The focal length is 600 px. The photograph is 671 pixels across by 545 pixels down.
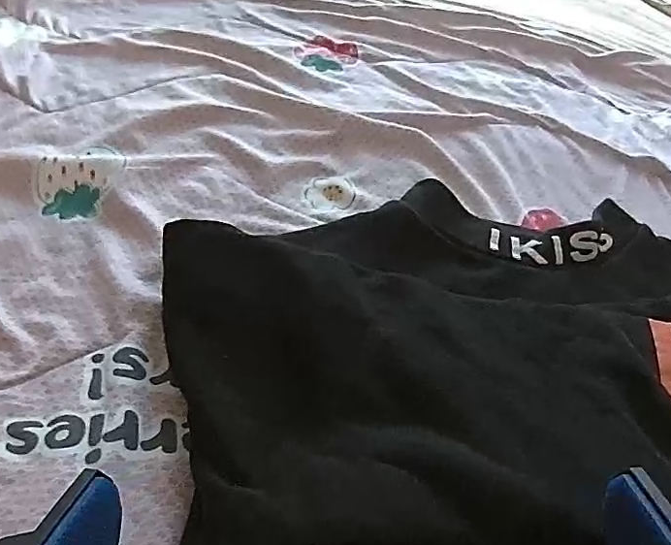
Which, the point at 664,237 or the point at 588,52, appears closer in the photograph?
the point at 664,237

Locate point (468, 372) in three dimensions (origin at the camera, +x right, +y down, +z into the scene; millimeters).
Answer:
(54, 40, 236)

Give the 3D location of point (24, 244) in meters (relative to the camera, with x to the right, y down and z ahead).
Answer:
(-0.166, -0.017, 0.290)

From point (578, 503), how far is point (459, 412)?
0.06 meters

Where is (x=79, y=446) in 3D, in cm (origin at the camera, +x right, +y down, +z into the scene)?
(-9.8, 6.4, 20.5)

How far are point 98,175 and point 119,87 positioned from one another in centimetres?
12.1

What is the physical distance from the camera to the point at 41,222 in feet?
1.00

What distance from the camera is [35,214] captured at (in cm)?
31.0

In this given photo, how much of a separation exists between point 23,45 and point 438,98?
35.9 cm

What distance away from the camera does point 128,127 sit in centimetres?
37.0

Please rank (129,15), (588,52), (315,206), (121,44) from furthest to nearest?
(588,52) → (129,15) → (121,44) → (315,206)

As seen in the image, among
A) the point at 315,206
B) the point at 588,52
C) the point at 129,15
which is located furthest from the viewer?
the point at 588,52

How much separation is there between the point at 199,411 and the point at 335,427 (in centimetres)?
5.0

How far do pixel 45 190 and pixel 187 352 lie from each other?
0.544 ft

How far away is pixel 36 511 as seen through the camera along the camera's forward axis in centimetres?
18.2

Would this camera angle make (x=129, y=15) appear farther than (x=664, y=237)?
Yes

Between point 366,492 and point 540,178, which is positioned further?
point 540,178

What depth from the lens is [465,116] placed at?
441 millimetres

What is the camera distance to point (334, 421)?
0.699ft

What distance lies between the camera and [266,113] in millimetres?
402

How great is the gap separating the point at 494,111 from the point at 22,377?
15.67 inches

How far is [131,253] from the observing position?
290 millimetres

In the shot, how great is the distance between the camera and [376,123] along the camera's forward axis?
403mm
